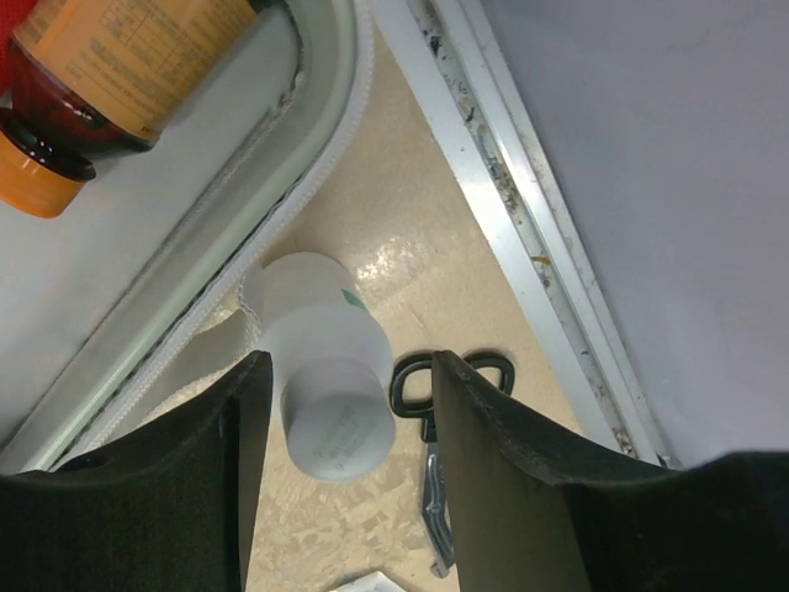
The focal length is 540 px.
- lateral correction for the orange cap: left
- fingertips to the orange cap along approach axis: 4cm
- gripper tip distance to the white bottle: 1cm
